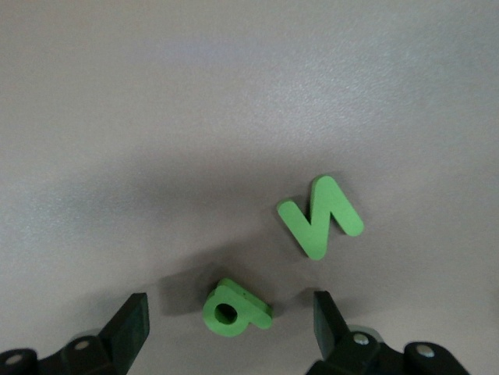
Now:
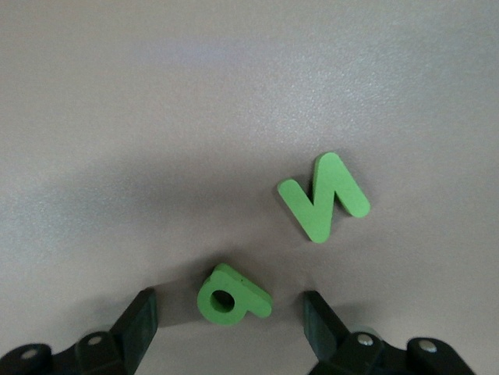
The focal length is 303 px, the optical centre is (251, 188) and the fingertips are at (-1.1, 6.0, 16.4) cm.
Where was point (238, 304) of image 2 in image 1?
[240, 317]
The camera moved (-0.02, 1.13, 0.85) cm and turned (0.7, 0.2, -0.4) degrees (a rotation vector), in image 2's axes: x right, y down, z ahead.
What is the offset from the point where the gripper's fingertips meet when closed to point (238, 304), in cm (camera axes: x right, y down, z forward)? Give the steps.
Match in image 1: (240, 317)
Lens distortion: small
With the camera's turn undone = (240, 317) rotated by (-0.7, -0.2, 0.4) degrees = (238, 321)
Shift in y = 321 - 304 = 17 px
Pixels from centre = 321 - 188 = 133 px
Depth = (focal length × move down - pixels from centre × move ahead) / shift = (303 × 1.13 - 133 × 0.85) / 17 = (342.39 - 113.05) / 17 = 229.34 / 17 = 13.5 cm
Right of the camera = (x - centre x) × depth / focal length = (238 - 251) × 13.5 / 303 = -0.6 cm
Down from the camera = (y - centre y) × depth / focal length = (304 - 188) × 13.5 / 303 = 5.2 cm
From the fingertips = (right, down, depth) - fingertips = (-0.6, 5.2, 13.5) - (-1.1, 6.0, 16.4) = (0.5, -0.8, -2.9) cm
Between the fingers? maybe
